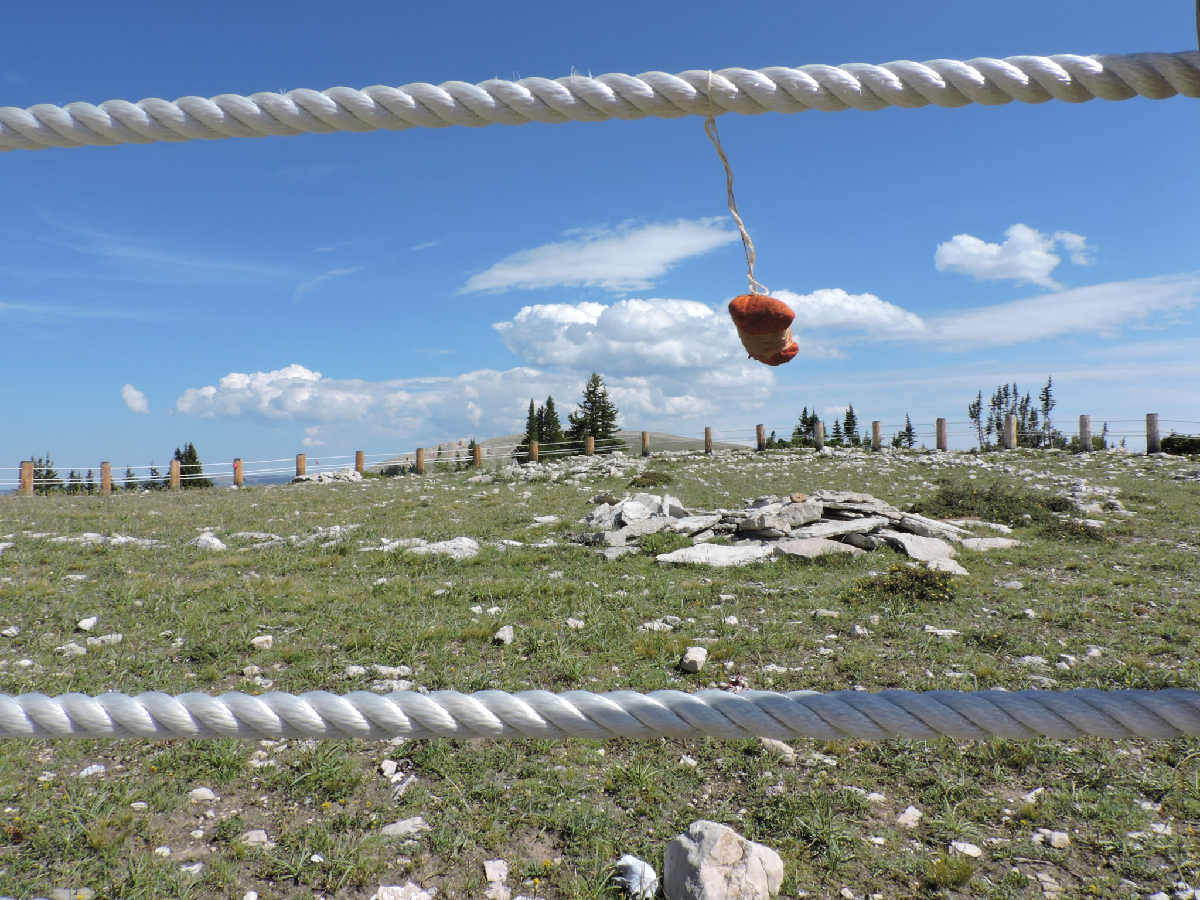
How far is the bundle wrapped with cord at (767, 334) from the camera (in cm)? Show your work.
Edges: (765, 294), (765, 363)
Actual span: about 19.6 cm
Apparent span = 363 - 294 = 69 px
Focal length: about 640 px
Depth = focal length * actual span / apparent span = 640 * 19.6 / 69 = 181.8 cm
